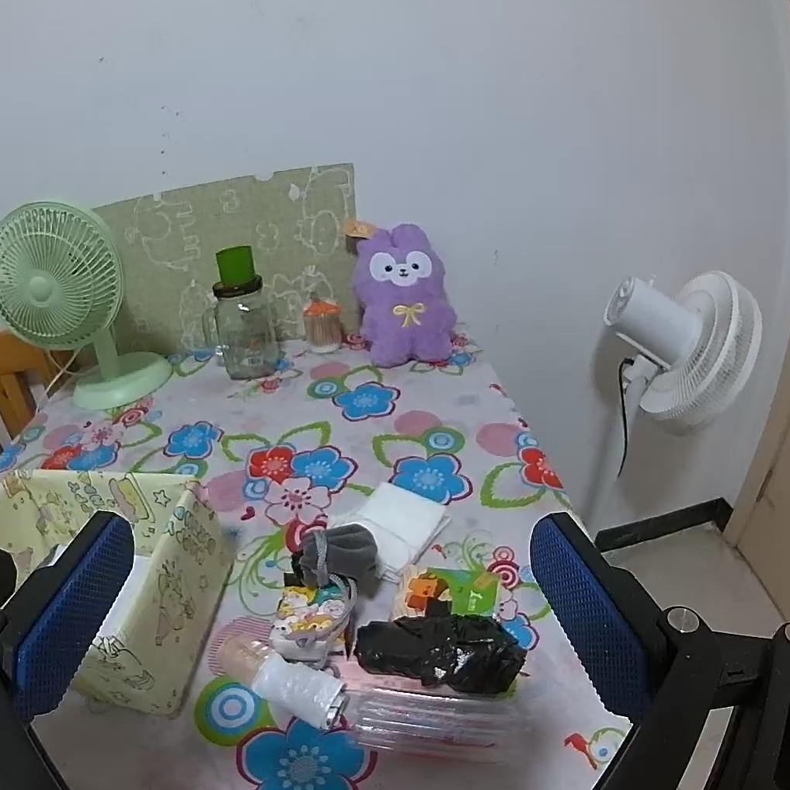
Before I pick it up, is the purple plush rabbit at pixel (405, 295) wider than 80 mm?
Yes.

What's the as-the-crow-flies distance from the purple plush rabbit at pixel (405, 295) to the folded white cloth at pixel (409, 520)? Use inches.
14.7 in.

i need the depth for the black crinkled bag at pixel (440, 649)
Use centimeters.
24.4 cm.

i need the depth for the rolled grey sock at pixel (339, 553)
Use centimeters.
30.7 cm.

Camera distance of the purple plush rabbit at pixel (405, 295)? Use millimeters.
662 mm.

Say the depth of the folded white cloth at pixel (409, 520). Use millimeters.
375 mm.

